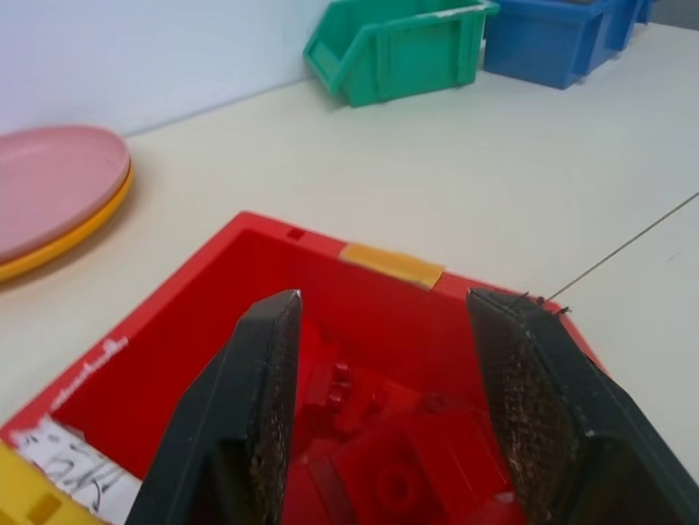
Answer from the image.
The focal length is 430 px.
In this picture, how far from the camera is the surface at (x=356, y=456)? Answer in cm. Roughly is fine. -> 16 centimetres from the camera.
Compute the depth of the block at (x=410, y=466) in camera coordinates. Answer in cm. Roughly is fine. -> Estimated at 15 centimetres.
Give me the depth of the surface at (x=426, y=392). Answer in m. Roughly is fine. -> 0.20 metres or so.
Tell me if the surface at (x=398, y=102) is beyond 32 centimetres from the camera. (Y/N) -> Y
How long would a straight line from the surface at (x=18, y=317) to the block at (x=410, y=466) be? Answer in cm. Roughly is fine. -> The distance is about 28 centimetres.
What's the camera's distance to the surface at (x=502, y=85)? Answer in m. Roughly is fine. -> Looks like 0.52 metres.
